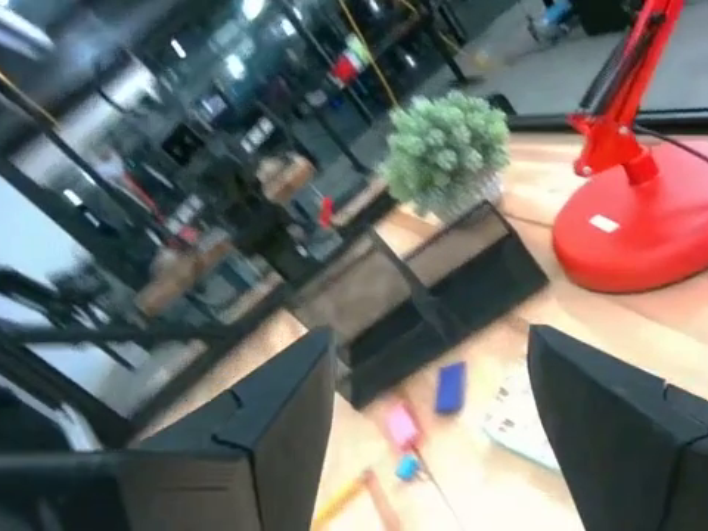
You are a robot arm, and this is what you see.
Depth reading at point (537,52)? Round it. Don't use digits. Answer: Three hundred sixty-three centimetres
What's the depth of point (102,164) in this frame? Round it. Don't use digits. Answer: Two hundred sixty-three centimetres
Is it point (553,62) or point (78,298) that's closer to the camera? Answer: Point (78,298)
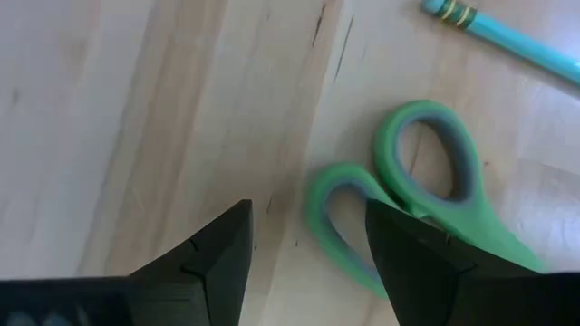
Depth reading at point (222,310)? Round it. Don't use digits. Answer: Seven centimetres
What's the depth of point (129,253) in this frame? Round it. Don't use digits. Answer: Eleven centimetres
